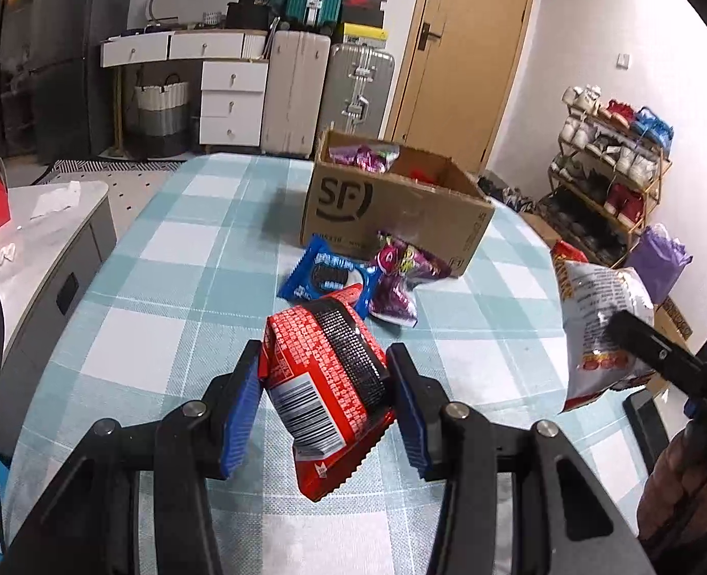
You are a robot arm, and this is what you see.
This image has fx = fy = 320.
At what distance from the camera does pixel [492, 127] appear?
218.0cm
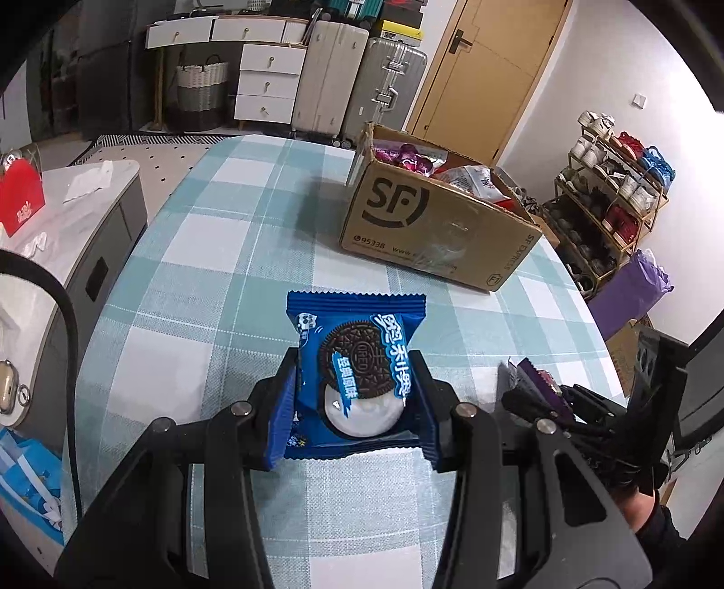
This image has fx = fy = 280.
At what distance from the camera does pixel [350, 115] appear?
141.1cm
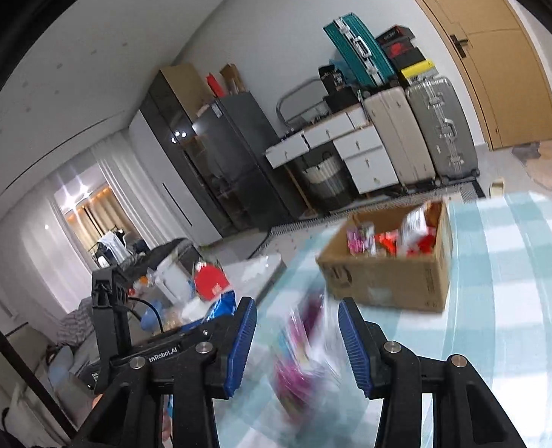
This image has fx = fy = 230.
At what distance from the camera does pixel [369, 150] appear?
155.4cm
